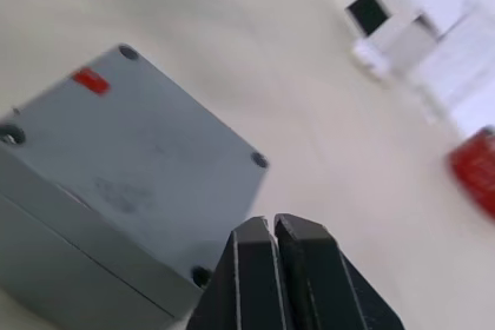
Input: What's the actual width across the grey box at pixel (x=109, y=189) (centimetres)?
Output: 5.9 cm
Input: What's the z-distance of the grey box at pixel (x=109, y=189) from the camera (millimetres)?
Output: 115 mm
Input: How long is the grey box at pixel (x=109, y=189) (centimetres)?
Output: 8.6 cm
